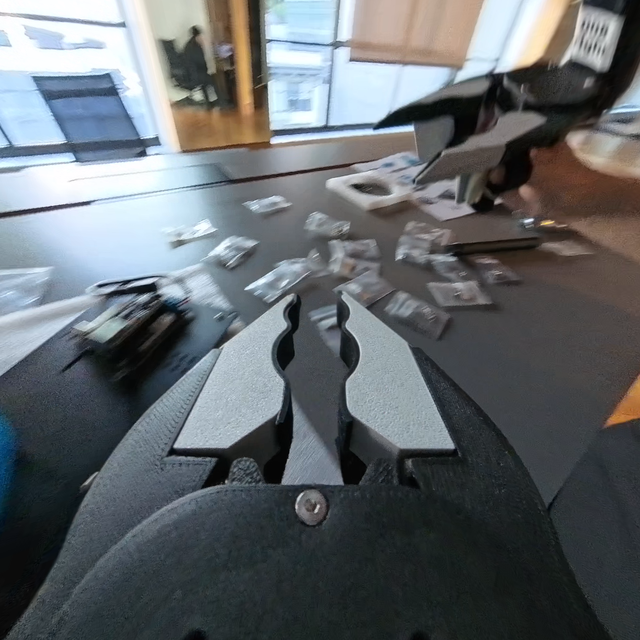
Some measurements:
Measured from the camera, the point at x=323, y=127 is 146 in away.
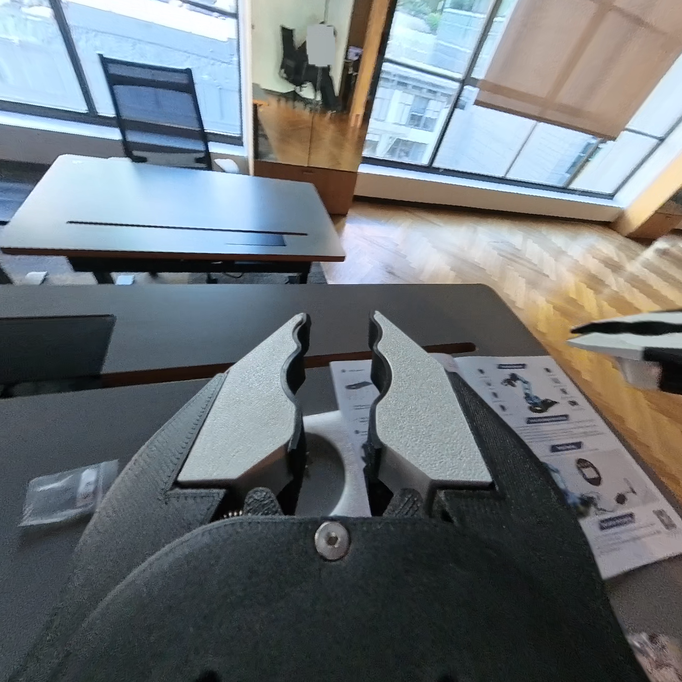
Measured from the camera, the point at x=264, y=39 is 75 in away.
